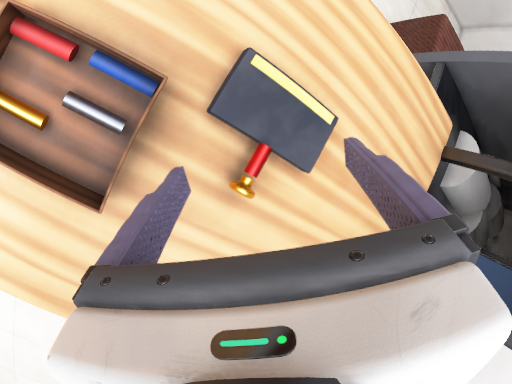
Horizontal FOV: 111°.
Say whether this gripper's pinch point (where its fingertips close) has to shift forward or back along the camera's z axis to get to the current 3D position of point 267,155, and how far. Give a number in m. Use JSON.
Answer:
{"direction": "forward", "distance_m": 0.061}

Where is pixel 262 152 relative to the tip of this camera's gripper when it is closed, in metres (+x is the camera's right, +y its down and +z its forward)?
(0.000, -0.019, 0.058)

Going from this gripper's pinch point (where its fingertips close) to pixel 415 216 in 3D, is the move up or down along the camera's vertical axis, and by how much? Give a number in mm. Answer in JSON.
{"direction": "down", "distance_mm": 31}

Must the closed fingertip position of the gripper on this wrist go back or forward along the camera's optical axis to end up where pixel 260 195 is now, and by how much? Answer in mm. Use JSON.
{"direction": "forward", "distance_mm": 103}

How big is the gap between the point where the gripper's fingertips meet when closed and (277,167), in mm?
103

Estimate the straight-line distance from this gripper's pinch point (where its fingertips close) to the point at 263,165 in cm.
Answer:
6.5

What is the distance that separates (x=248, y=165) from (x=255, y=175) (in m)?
0.012

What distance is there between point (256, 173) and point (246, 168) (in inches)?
0.45

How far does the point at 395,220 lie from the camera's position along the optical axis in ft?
0.387

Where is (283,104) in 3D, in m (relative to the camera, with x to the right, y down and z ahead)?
(0.029, -0.093, 0.269)

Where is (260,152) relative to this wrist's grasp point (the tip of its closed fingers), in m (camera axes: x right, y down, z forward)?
(-0.002, -0.019, 0.059)

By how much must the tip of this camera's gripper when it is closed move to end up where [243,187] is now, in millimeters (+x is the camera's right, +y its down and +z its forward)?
(-19, 17, 55)

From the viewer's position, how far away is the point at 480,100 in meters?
0.523

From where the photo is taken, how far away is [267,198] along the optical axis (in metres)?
0.315

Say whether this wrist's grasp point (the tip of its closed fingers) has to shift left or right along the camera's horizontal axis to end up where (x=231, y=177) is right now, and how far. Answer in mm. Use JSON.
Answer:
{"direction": "left", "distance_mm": 34}

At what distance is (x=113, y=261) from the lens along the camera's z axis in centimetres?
10.6

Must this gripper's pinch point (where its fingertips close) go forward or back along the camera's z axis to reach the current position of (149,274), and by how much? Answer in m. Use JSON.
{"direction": "back", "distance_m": 0.128}

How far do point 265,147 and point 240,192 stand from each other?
5.2 centimetres

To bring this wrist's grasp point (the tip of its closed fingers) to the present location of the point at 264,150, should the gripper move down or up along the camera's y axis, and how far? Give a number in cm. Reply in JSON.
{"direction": "up", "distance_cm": 2.1}

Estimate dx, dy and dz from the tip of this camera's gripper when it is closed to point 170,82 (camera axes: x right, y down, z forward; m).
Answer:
(-0.091, -0.086, 0.027)
